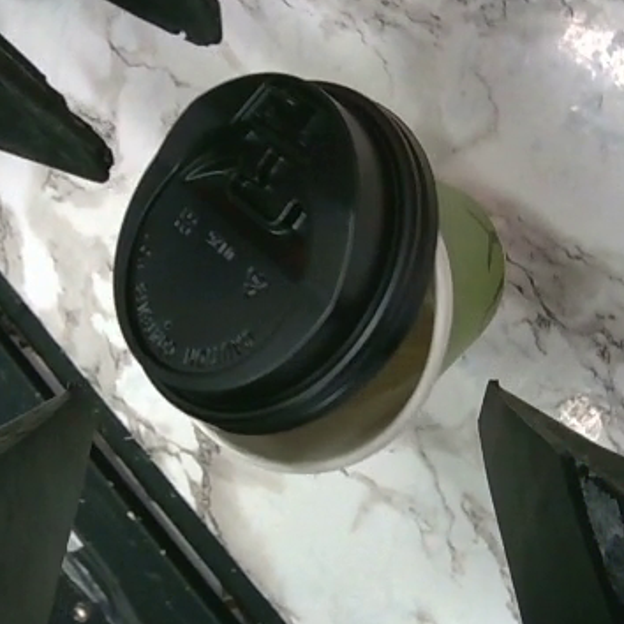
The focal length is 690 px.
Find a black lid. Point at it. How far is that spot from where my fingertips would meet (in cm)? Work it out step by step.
Where the fingertips would meet: at (283, 409), depth ≈ 14.9 cm
Black lid: at (274, 261), depth ≈ 15.2 cm
Ahead = object depth − fingertip depth = 15.2 − 14.9 = 0.3 cm
Right of the fingertips ≈ -0.2 cm
Down from the fingertips ≈ -3.2 cm
Total distance = √(ahead² + right² + down²) = √(0.3² + (-0.2)² + (-3.2)²) = 3.2 cm
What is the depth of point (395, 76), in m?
0.26
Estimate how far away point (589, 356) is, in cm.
24.2
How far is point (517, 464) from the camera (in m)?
0.12
